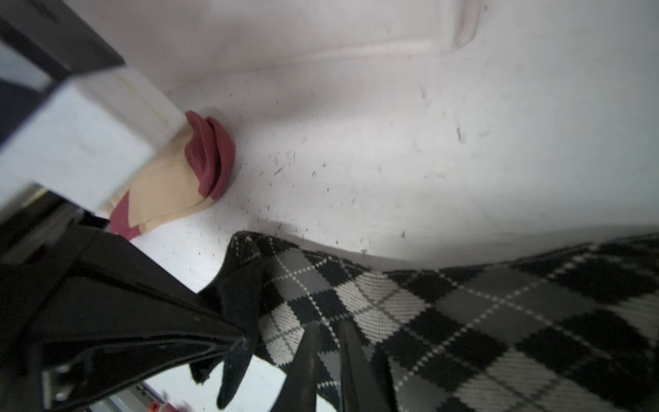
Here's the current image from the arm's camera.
- How far away from the viewer does the argyle sock seen at column 427, row 321 sit?
(1) 11.3 cm
(2) 20.0 cm
- (1) 11.3 cm
- What is the distance between the camera and the tan sock seen at column 167, row 189?
(1) 13.6 cm
(2) 22.4 cm
- (2) 22.4 cm
- Which is farther from the spot the photo was taken from, pixel column 529, row 33 or pixel column 363, row 52?
(1) pixel column 363, row 52
(2) pixel column 529, row 33
- (1) pixel column 363, row 52
- Pixel column 492, row 235 or pixel column 291, row 86, which one's closer?
(1) pixel column 291, row 86
(2) pixel column 492, row 235
- (2) pixel column 492, row 235
